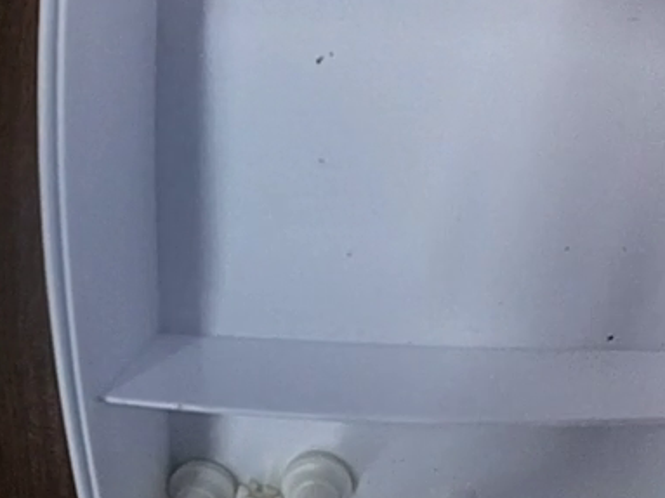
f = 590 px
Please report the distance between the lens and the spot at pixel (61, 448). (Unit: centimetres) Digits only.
13.4

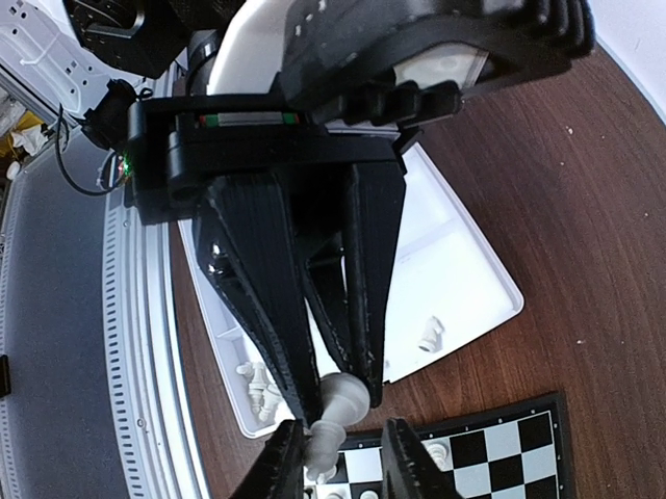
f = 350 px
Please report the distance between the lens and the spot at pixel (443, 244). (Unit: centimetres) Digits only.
34.1

